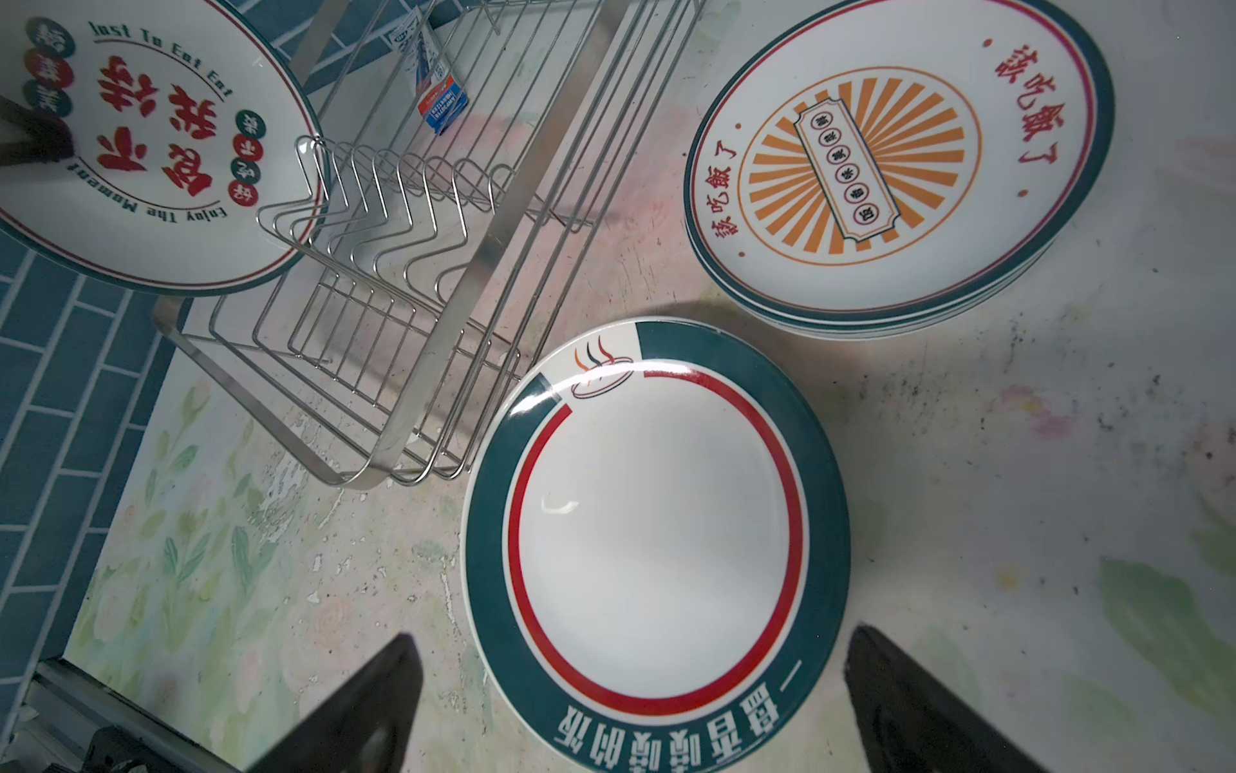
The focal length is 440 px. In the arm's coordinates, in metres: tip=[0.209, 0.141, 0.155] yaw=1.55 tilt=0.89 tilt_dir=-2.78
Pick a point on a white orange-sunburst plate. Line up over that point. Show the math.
White orange-sunburst plate: pixel (955, 124)
Where the gripper would land: (744, 606)
Offset right in the image ≈ 0.125 m
Offset up in the image ≈ 0.205 m
Image right, in the arm's axes = (cos(yaw), sin(yaw)) = (cos(1.55), sin(1.55)) = (0.021, 1.000)
Image up, in the arm's axes = (-sin(yaw), cos(yaw)) = (-1.000, 0.021)
Move = offset right × image right + offset up × image up = 0.125 × (0.021, 1.000) + 0.205 × (-1.000, 0.021) = (-0.202, 0.129) m
Goal = tip + move = (0.209, 0.141) + (-0.202, 0.129) = (0.007, 0.270) m
Distance to move = √((-0.202)² + 0.129²) = 0.240 m
Lined up to begin with (within 0.02 m)? 0.240 ≥ 0.02, so no
